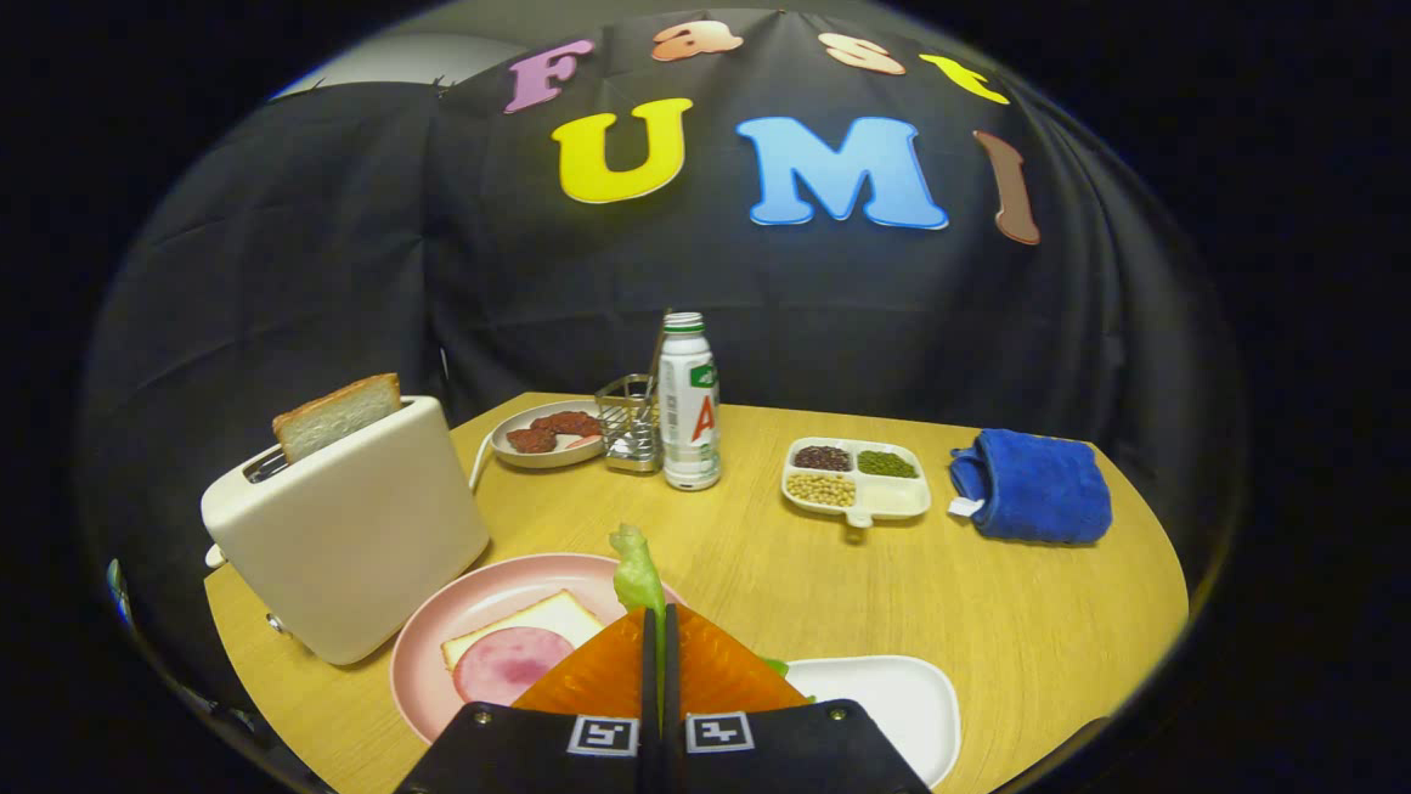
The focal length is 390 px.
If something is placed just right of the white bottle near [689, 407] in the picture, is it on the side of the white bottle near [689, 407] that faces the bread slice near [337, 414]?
no

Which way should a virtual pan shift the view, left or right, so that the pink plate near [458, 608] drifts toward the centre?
left

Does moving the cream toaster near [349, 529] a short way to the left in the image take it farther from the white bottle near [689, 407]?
yes

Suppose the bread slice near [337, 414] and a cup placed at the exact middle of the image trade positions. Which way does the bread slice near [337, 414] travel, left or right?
right

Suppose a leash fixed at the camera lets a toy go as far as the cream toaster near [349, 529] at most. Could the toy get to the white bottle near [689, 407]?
no

